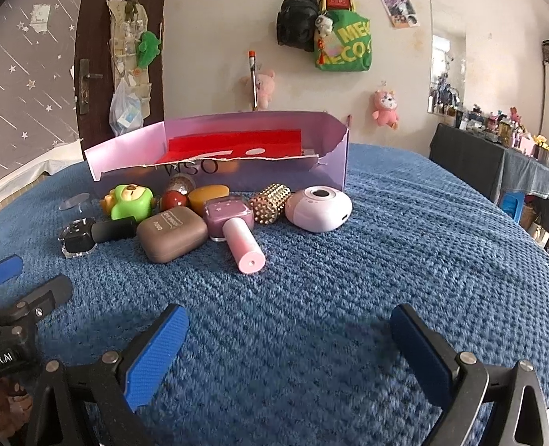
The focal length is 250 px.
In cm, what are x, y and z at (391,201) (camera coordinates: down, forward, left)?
(-2.2, 22.2, -11.5)

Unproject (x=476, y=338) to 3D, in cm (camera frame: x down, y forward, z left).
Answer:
(5.8, 8.2, -10.2)

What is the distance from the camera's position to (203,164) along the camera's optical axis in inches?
8.85

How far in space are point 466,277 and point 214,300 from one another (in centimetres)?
15.8

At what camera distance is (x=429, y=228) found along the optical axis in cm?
17.6

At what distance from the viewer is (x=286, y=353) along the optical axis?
94mm

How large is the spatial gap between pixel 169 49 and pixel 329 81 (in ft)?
3.425

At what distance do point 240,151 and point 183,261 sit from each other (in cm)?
28.8

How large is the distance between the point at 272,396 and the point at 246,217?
0.395ft

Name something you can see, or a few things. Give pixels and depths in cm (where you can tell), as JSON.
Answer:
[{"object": "gold studded roller", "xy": [270, 202], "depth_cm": 18.4}, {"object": "door", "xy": [92, 58]}, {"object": "blue textured cloth", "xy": [407, 246], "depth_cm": 15.6}, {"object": "pink bottle", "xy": [240, 233], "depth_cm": 15.1}]

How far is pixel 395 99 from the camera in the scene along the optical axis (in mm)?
1235

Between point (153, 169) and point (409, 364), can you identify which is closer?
point (409, 364)

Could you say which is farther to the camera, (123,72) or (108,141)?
(123,72)

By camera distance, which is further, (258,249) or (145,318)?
(258,249)

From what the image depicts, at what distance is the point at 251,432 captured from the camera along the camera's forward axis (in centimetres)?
6.3

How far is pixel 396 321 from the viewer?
3.69 inches

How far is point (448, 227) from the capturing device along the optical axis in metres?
0.178

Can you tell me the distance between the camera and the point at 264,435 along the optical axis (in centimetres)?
6.2
